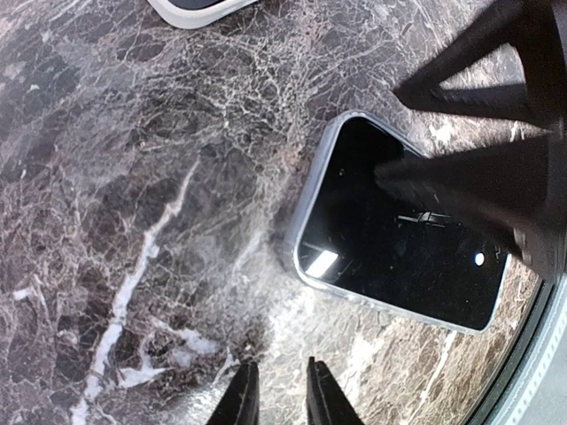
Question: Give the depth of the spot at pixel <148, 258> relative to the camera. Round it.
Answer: The spot at pixel <148, 258> sits about 10 cm away.

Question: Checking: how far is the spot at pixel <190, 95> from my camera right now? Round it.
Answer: The camera is 11 cm from the spot at pixel <190, 95>.

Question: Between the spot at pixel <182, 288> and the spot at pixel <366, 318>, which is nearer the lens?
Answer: Pretty sure it's the spot at pixel <182, 288>.

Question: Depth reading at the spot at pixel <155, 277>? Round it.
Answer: Its depth is about 10 cm.

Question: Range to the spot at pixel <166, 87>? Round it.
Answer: The depth is 11 cm.

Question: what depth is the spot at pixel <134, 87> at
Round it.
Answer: Depth: 10 cm.

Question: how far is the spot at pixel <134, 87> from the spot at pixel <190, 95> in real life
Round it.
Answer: 2 cm or so.

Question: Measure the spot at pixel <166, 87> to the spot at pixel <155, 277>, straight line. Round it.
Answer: My estimate is 7 cm.

